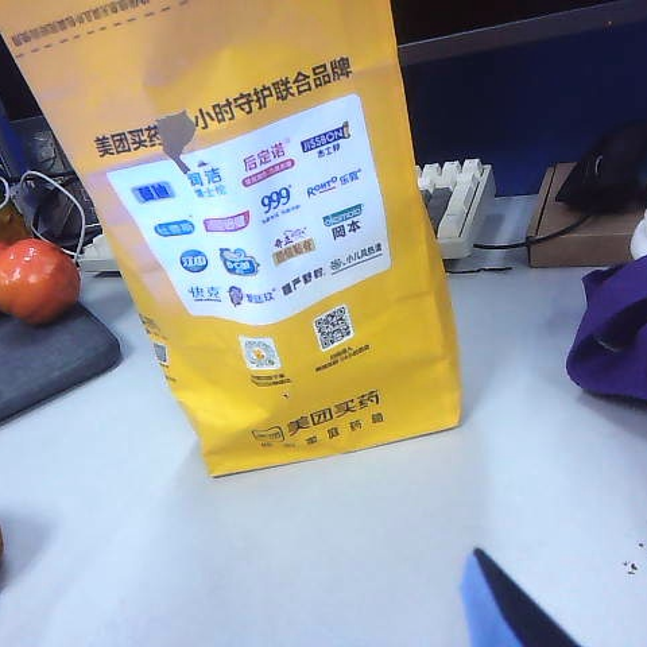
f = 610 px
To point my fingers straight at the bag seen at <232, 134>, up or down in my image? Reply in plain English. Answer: Shift up, then it points at the bag seen at <232, 134>.
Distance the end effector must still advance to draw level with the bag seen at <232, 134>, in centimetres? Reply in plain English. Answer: Still 18.7 centimetres.
